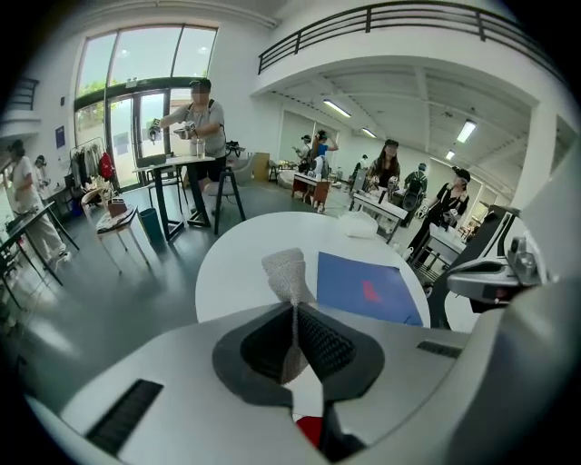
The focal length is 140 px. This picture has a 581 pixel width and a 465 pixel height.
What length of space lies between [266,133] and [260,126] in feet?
0.850

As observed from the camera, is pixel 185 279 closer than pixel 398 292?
No

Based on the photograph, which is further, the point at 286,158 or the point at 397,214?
the point at 286,158

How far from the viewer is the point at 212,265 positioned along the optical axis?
8.96 inches

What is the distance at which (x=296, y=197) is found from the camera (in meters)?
2.715

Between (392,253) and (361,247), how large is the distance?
0.103 meters

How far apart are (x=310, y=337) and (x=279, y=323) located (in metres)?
0.024

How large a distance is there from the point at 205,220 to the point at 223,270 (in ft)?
4.634

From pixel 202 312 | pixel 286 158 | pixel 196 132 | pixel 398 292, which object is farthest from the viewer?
pixel 286 158

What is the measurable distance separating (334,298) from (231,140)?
13.076ft

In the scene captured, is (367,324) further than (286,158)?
No

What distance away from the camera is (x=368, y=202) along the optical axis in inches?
61.41

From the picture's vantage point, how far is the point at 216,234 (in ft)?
4.333

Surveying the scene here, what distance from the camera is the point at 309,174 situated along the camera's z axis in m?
2.168

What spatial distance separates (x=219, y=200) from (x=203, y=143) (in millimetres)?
556

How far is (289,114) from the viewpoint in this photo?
3.420 meters

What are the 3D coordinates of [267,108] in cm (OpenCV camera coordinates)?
(-70.6, -346.1, 296.2)

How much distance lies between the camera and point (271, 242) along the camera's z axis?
312 mm

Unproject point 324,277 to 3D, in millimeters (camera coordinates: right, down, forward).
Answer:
(58, 80, 243)

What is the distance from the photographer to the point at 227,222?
1550 millimetres

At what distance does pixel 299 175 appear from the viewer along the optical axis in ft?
7.532

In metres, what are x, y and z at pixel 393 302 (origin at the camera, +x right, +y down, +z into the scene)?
(0.187, 0.129, 0.206)

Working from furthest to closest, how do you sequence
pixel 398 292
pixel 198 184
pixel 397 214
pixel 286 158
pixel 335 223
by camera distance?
pixel 286 158 → pixel 397 214 → pixel 198 184 → pixel 335 223 → pixel 398 292
